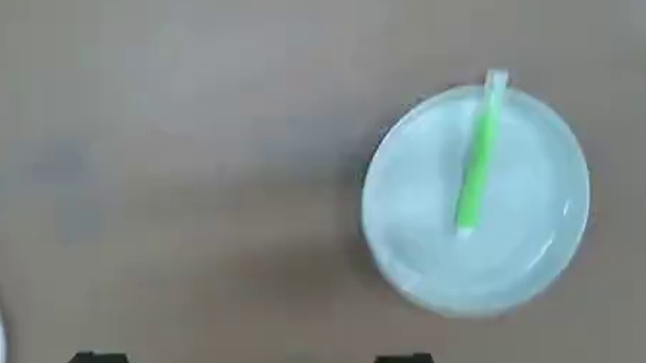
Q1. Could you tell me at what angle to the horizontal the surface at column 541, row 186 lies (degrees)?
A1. 6

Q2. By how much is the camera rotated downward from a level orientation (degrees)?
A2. 83

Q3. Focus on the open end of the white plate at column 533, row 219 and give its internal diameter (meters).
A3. 0.175

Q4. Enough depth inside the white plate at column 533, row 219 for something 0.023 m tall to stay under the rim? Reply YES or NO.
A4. NO.

